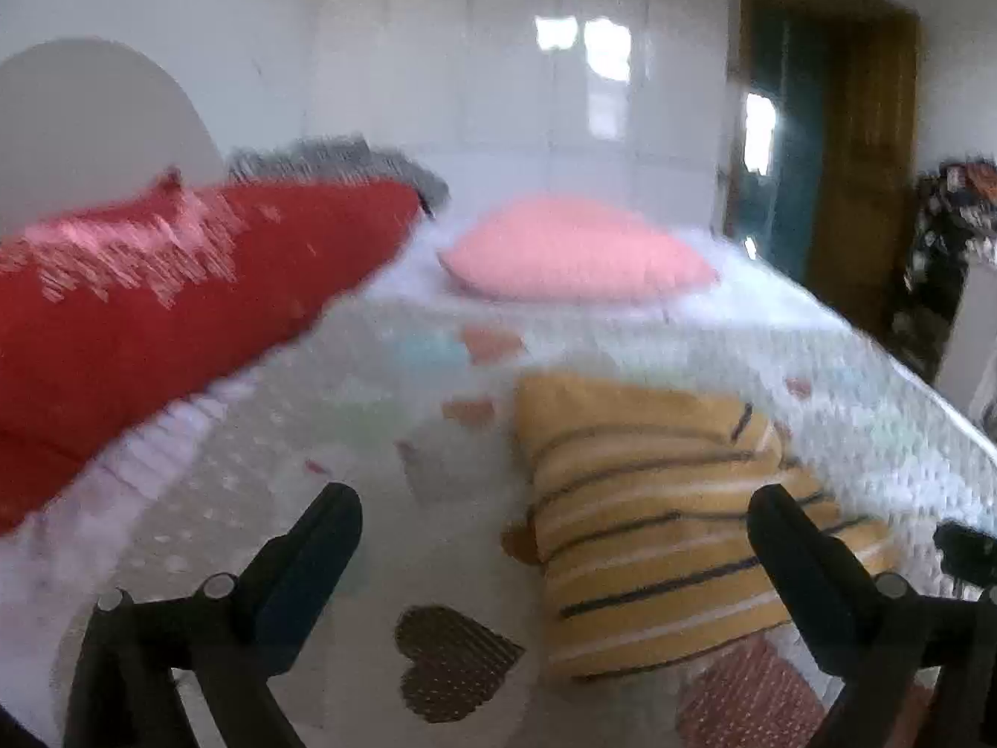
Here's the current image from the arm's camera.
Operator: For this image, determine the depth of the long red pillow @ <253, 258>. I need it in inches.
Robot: 17 inches
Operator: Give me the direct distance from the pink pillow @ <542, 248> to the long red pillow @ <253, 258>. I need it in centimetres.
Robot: 39 centimetres
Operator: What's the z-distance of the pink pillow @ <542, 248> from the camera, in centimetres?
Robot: 64 centimetres
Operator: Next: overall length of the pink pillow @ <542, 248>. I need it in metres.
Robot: 0.36 metres
